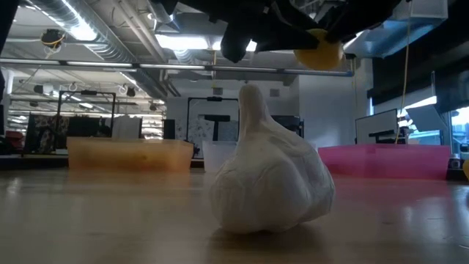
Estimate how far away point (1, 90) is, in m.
0.395
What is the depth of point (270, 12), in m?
0.265
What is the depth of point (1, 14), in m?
0.379
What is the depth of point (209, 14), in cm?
32.3
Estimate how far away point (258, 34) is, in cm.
28.2
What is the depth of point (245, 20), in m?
0.242
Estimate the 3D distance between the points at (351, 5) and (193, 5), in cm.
20.3
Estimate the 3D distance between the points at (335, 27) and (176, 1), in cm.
22.1
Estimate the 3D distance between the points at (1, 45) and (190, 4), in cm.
32.8
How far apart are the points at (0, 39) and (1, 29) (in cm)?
1.6
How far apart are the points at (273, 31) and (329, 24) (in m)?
0.111
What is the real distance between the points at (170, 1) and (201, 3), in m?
0.047
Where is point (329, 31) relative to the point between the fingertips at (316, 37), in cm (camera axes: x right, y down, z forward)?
1.2, -0.2, -1.0
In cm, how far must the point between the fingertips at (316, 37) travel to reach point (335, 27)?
2.4
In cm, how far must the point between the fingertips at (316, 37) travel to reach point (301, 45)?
3.5
